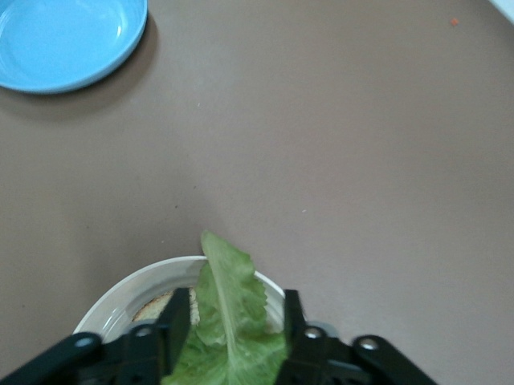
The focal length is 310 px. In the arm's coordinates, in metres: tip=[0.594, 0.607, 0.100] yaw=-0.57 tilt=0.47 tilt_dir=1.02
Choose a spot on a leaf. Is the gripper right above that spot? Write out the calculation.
Leaf: pixel (229, 297)
Spot straight below the gripper: (244, 307)
Gap right in the picture: about -0.012 m
Gap up in the picture: about 0.007 m
Picture right, in the arm's axes = (cos(yaw), sin(yaw)) = (cos(-0.57), sin(-0.57)) = (0.842, -0.540)
Picture up, in the arm's axes = (-sin(yaw), cos(yaw)) = (0.540, 0.842)
Move = gap right * picture right + gap up * picture up = -0.012 * (0.842, -0.540) + 0.007 * (0.540, 0.842) = (-0.006, 0.012) m
Target = tip + move = (0.594, 0.607) + (-0.006, 0.012) = (0.588, 0.619) m
Distance to move = sqrt((-0.006)^2 + 0.012^2) = 0.013 m
Lined up (within 0.02 m)? 0.013 < 0.02, so yes
